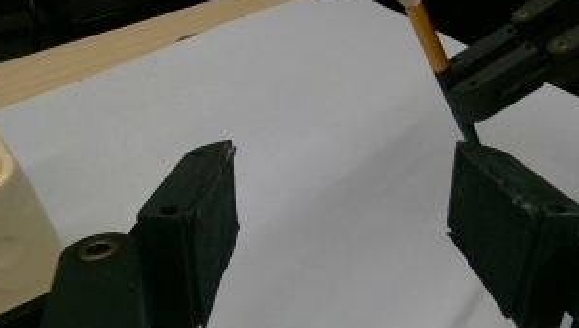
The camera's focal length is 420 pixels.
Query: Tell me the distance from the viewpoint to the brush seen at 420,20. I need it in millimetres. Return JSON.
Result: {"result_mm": 159}
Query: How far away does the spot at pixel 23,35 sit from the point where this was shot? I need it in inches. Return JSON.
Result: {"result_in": 62.8}
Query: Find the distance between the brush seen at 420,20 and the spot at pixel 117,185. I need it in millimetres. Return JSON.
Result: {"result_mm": 246}
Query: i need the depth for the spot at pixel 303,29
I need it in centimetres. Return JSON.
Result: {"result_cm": 50.6}
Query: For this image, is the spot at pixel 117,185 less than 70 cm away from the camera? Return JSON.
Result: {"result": true}
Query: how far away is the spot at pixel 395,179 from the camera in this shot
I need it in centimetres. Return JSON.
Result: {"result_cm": 34.1}
